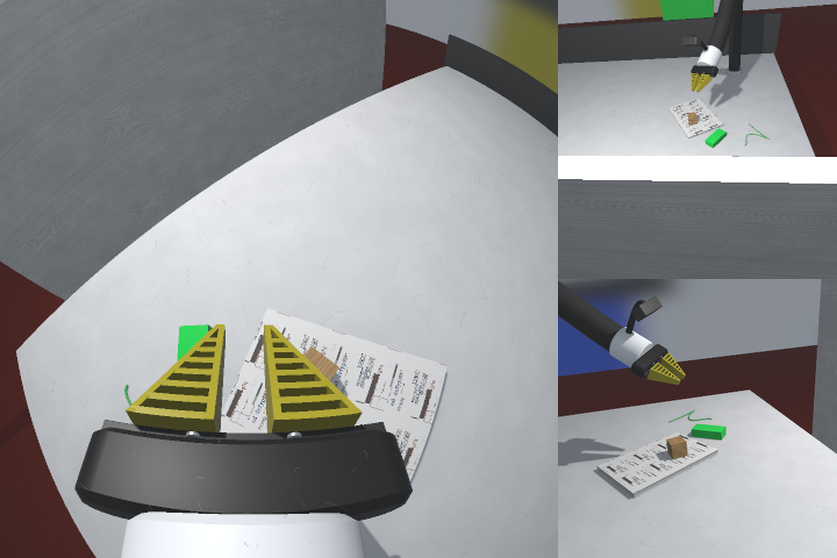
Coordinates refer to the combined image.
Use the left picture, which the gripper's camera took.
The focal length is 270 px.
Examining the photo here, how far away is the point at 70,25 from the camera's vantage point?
22.8 centimetres

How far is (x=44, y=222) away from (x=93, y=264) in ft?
0.71

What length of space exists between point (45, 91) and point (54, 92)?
0.067 ft

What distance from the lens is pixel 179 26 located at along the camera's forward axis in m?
0.37

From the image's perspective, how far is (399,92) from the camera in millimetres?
526

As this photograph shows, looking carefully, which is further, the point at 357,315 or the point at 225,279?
the point at 225,279

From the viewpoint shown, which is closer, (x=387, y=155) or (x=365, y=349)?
(x=365, y=349)

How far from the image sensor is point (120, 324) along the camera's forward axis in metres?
0.34

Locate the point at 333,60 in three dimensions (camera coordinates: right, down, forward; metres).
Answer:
(0.199, -0.708, 0.688)

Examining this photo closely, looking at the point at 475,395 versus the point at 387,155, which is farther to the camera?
the point at 387,155

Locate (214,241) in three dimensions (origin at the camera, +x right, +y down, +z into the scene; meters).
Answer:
(-0.092, -0.055, 0.384)

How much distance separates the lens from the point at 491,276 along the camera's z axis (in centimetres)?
31.3

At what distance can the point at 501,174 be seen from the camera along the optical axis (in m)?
0.39

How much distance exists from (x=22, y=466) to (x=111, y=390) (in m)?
1.55

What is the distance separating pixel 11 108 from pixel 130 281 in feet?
1.43

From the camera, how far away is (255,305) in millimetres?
335

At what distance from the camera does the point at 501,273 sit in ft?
1.02
